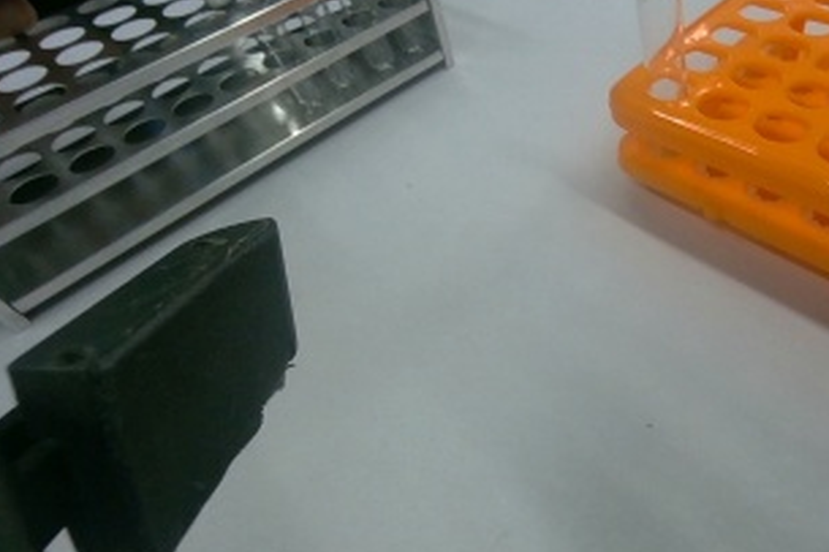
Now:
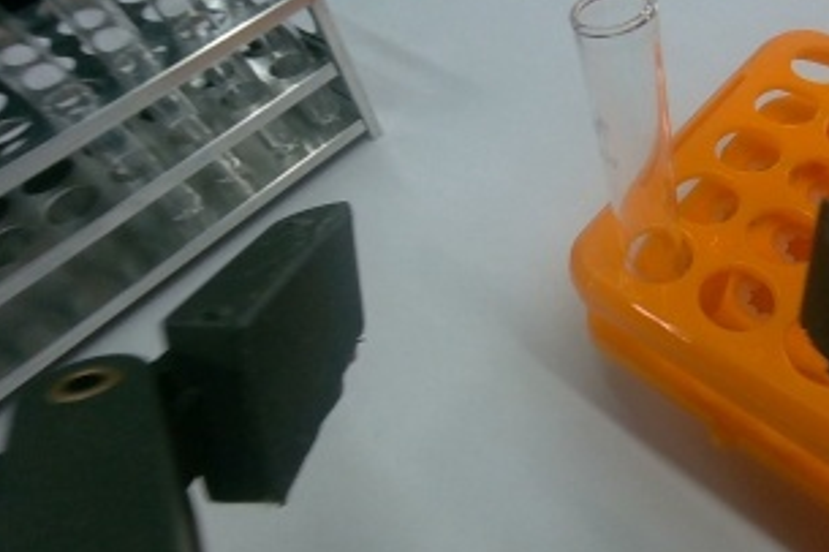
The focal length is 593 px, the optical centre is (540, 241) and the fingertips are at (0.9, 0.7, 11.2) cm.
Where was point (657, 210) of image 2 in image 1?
[672, 66]
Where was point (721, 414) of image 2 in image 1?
[712, 195]
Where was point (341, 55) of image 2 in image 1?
out of view
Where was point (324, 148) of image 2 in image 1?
[408, 70]
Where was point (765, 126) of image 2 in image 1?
[746, 22]
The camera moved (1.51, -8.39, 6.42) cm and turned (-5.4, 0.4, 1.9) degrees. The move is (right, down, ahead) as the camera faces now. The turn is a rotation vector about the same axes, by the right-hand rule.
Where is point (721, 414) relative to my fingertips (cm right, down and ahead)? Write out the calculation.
Match in image 1: (712, 195)
Lens distortion: small
Corrected for the turn = (712, 195) rotated by (5.4, -0.4, -1.9) degrees = (707, 133)
Shift in y = 133 - 414 = -281 px
Pixels from centre = 133 - 241 = -108 px
Depth = (focal length * move down - pixels from centre * move ahead) / shift = (593 * (-8.39) - (-108) * 6.42) / (-281) = (-4975.27 - (-693.36)) / (-281) = -4281.91 / (-281) = 15.2 cm
Right of the camera = (x - centre x) * depth / focal length = (721 - 540) * 15.2 / 593 = 4.6 cm
Down from the camera = (y - centre y) * depth / focal length = (414 - 241) * 15.2 / 593 = 4.4 cm
Offset = (right, down, depth) - fingertips = (4.6, 4.4, 15.2) - (0.9, 0.7, 11.2) = (3.7, 3.7, 4.0) cm
Would the fingertips close on that exact spot? no
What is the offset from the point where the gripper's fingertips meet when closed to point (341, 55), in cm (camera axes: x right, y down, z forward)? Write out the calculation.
Match in image 1: out of view, so can't triangulate
Estimated depth: about 23.5 cm
Right of the camera = (x - centre x) * depth / focal length = (341 - 540) * 23.5 / 593 = -7.9 cm
Down from the camera = (y - centre y) * depth / focal length = (55 - 241) * 23.5 / 593 = -7.4 cm
Offset = (right, down, depth) - fingertips = (-7.9, -7.4, 23.5) - (0.9, 0.7, 11.2) = (-8.8, -8.1, 12.3) cm
Would the fingertips close on that exact spot? no
